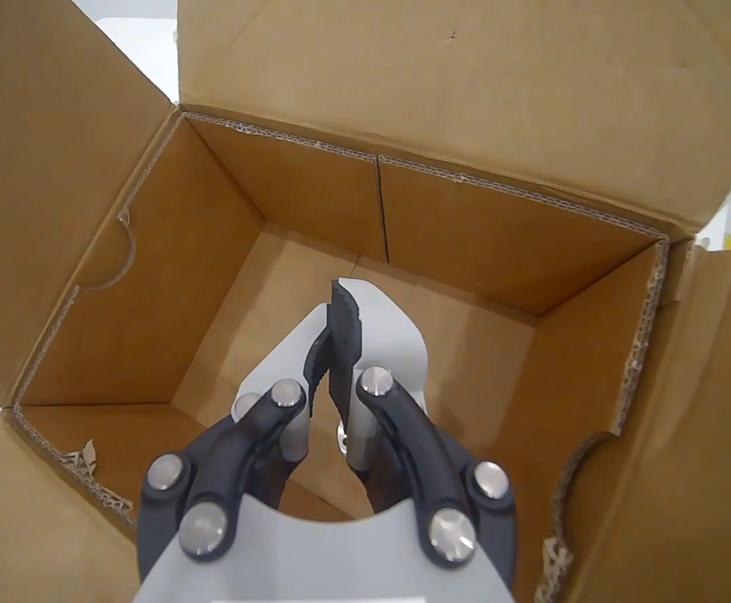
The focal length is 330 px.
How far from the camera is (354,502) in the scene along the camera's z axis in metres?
0.278

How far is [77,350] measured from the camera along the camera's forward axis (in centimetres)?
20.6

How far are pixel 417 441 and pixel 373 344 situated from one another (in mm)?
34

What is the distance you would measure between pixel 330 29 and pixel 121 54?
0.135 meters

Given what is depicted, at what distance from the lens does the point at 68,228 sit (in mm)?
183

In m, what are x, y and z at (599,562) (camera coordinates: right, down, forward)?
(0.091, 0.101, 0.124)

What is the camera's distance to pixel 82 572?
0.125 metres

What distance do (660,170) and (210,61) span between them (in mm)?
249

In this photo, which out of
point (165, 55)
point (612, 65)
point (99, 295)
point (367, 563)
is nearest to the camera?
point (367, 563)

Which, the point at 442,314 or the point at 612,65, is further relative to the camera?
the point at 442,314

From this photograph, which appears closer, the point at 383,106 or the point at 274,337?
the point at 383,106

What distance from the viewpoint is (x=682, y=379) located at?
0.129 metres

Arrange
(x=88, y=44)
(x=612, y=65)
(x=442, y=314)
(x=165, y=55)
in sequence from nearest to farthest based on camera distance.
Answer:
(x=612, y=65) → (x=88, y=44) → (x=442, y=314) → (x=165, y=55)

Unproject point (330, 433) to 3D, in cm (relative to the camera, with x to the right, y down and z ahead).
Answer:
(-3.4, 12.1, 29.3)

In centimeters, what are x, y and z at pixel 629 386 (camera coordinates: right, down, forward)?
(11.0, 3.6, 14.1)

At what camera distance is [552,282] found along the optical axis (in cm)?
23.1

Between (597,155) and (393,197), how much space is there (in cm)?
10.9

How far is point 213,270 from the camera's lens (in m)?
0.316

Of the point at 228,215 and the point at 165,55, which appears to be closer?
the point at 228,215

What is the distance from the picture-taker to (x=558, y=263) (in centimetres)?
20.7

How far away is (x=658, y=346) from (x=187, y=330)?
345 millimetres

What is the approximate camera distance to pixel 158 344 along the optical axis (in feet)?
0.913

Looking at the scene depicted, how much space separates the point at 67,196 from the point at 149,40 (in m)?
0.524
